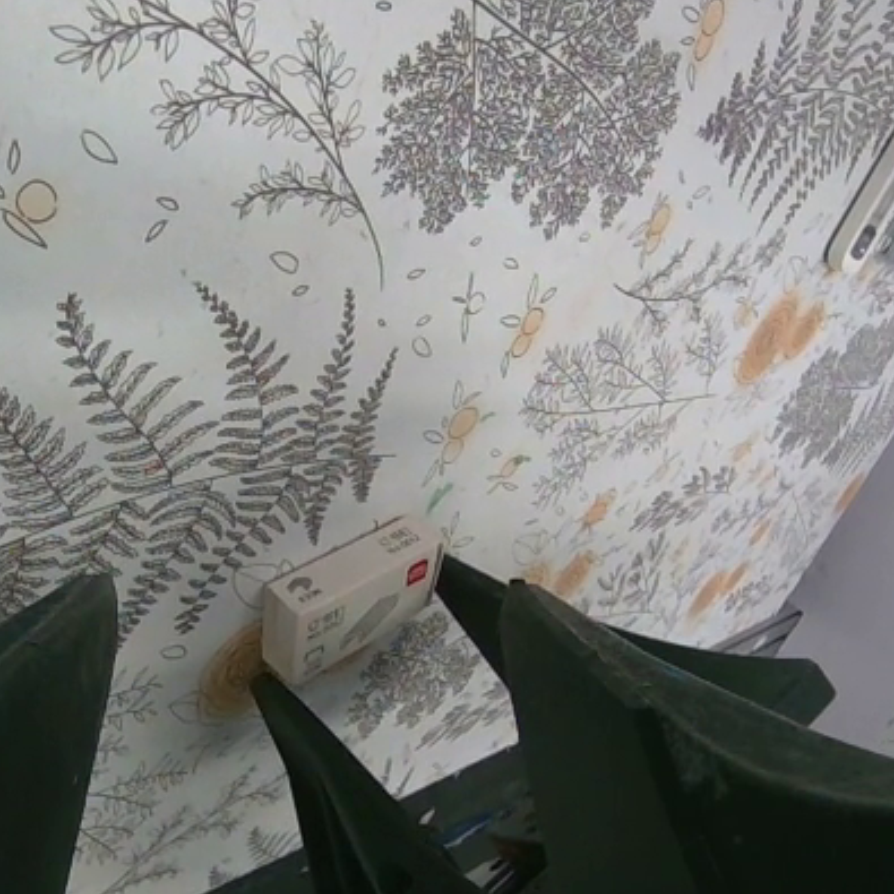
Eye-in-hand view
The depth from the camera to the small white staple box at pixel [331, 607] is 25 cm.
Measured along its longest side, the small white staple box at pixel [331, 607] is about 6 cm.
